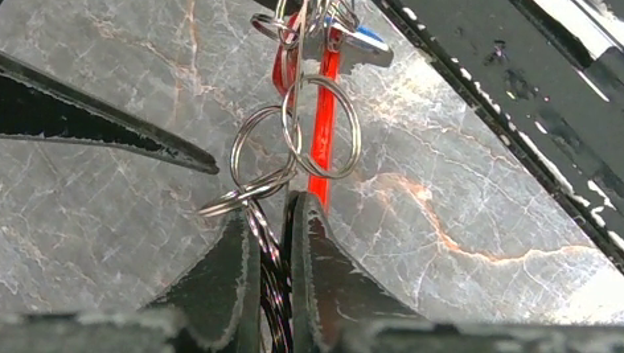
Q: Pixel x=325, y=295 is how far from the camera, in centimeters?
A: The camera is 8.4 cm from pixel x=325, y=295.
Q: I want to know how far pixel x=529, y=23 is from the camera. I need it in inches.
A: Somewhere near 10.6 in.
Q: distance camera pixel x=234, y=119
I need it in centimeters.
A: I'd say 29.2 cm.
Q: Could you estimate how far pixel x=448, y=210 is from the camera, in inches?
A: Approximately 10.5 in.
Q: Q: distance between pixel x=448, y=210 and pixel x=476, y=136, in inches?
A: About 1.4 in, straight-line.
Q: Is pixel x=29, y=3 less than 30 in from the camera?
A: yes
